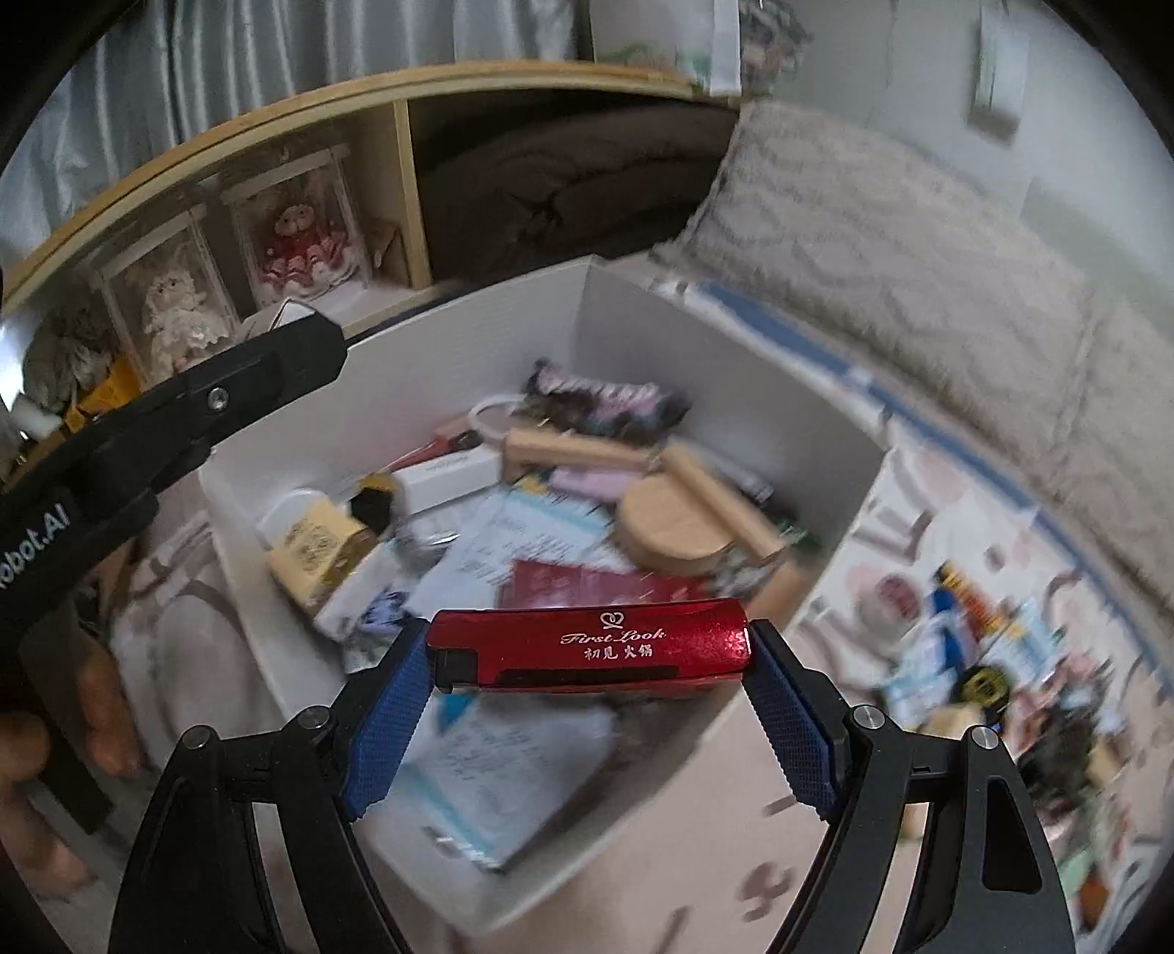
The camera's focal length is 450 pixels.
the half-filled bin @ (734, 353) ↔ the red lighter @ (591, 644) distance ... 237 millimeters.
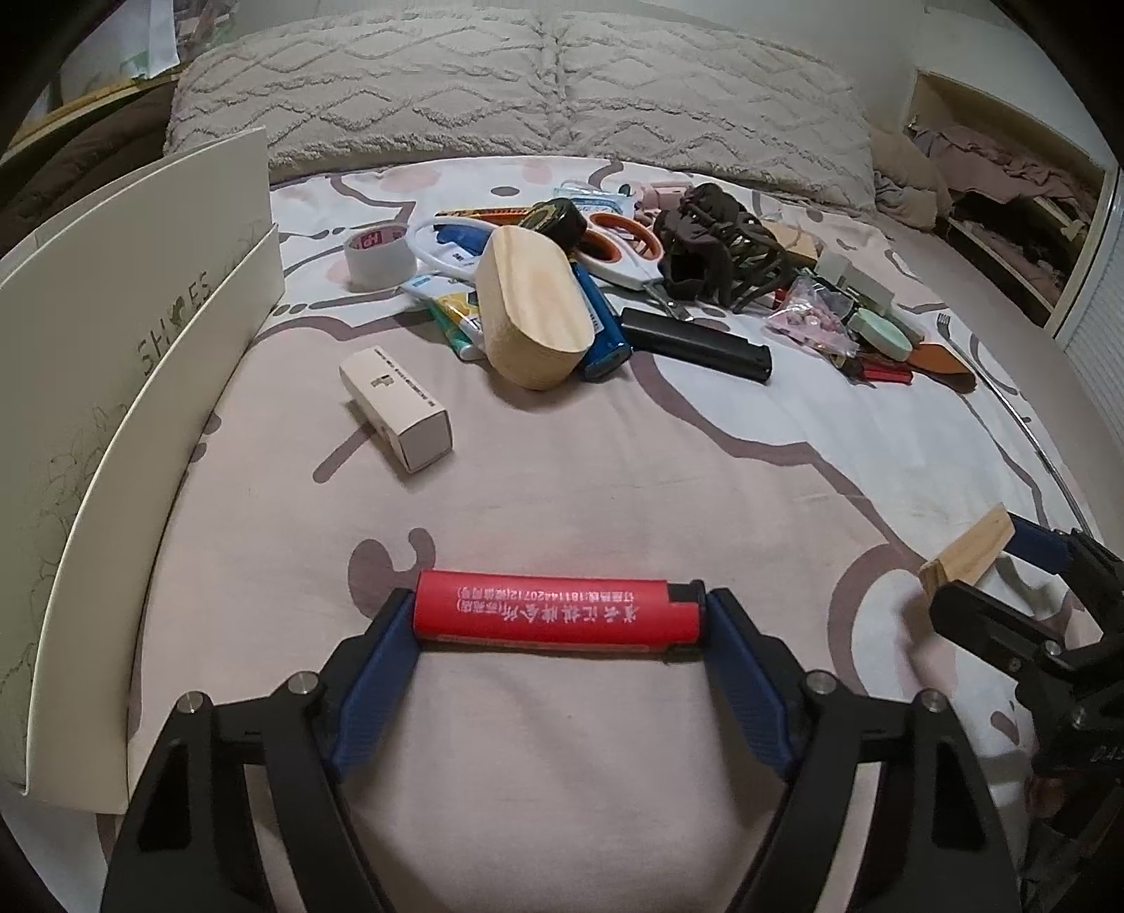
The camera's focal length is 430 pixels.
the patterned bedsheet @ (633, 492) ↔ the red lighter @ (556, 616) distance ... 53 millimeters.
